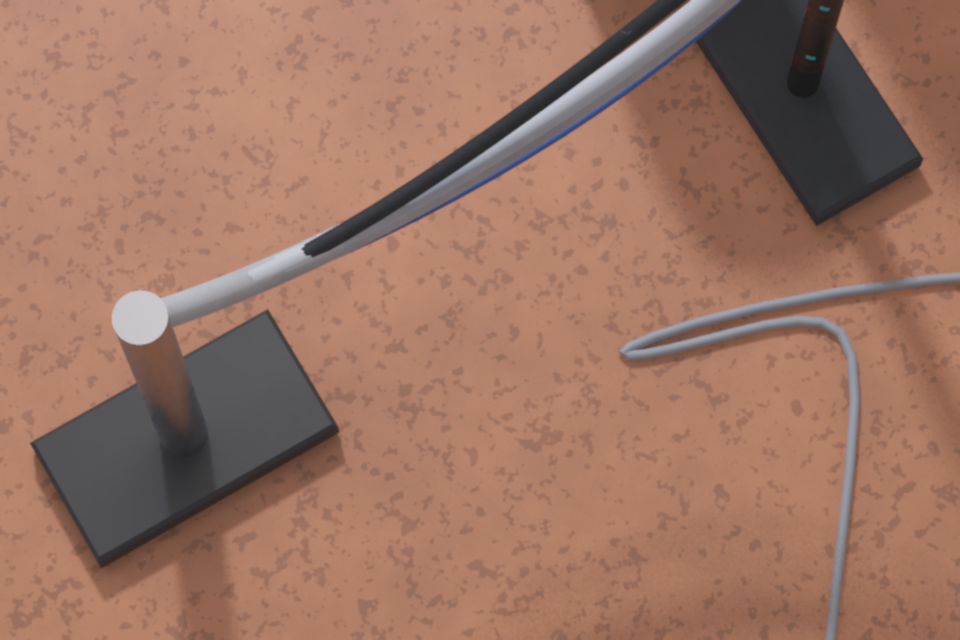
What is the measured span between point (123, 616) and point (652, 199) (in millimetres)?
297

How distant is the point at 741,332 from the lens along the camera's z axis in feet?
4.515

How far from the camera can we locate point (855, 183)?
1384mm

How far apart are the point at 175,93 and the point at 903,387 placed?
35.1 cm

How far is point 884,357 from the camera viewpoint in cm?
137.8

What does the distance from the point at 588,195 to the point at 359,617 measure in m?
0.215

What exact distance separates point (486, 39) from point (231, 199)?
0.137m

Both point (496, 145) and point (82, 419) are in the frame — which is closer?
point (496, 145)

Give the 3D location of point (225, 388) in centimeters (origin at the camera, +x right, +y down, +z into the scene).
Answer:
(-11.0, 3.0, 135.8)

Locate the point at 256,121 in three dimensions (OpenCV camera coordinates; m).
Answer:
(-0.100, -0.089, 1.408)

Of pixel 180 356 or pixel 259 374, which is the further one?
pixel 259 374

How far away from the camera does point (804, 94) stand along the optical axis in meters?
1.391

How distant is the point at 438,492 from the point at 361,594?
0.056m

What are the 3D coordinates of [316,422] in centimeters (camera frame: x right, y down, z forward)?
(-7.1, 4.4, 135.4)

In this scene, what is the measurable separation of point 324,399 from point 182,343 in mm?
68

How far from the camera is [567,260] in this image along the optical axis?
139.0cm

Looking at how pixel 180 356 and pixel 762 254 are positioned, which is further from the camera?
pixel 762 254

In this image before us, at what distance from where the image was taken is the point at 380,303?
1384 millimetres

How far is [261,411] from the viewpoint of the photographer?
4.446 ft

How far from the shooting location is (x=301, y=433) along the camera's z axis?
1.353 m

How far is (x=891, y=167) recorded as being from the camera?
54.57 inches
